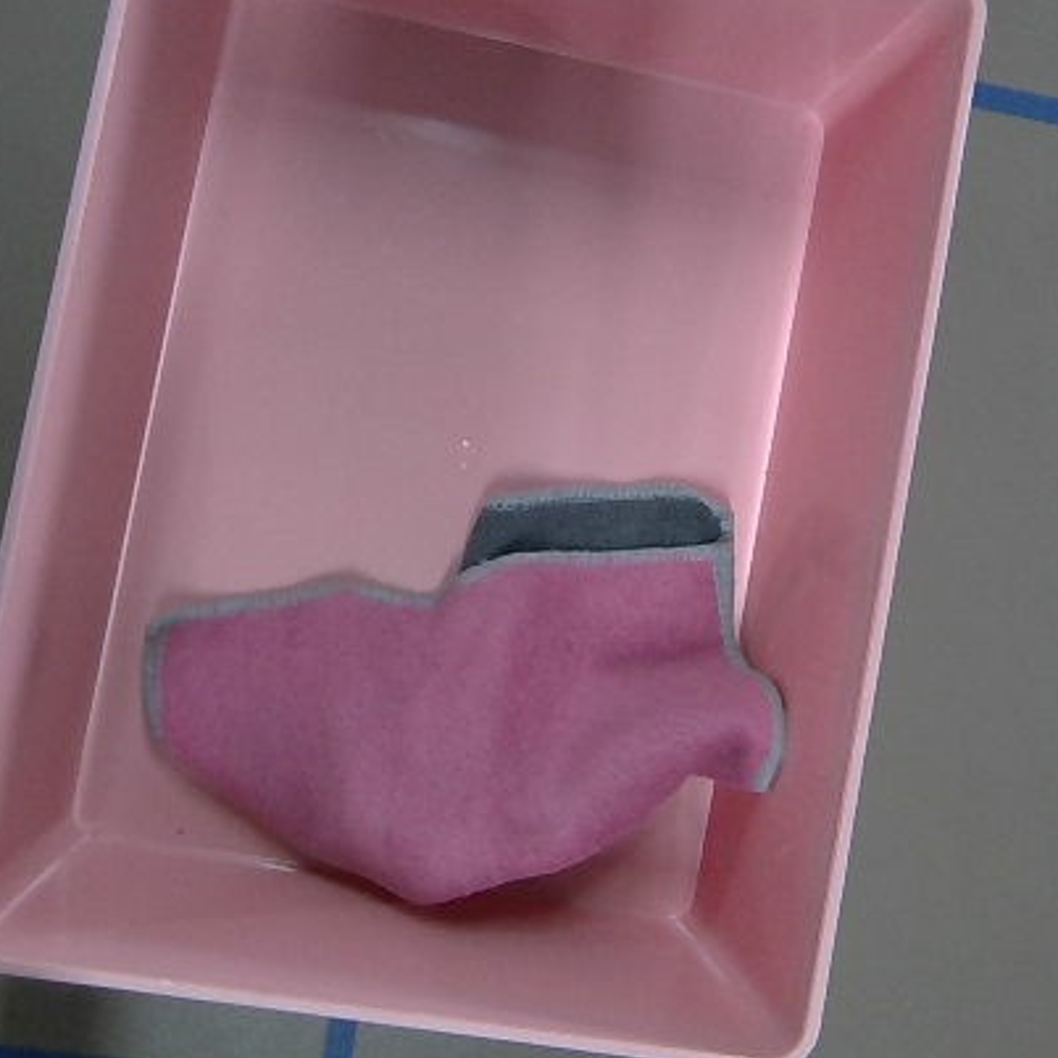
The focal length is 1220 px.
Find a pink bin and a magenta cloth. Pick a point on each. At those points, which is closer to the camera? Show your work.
Pink bin: at (496, 175), depth ≈ 44.4 cm
Magenta cloth: at (451, 746), depth ≈ 40.2 cm
Depths: 40.2 < 44.4
Closer: magenta cloth
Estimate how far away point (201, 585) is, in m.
0.43
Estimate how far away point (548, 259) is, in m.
0.45
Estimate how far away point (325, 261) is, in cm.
43.6
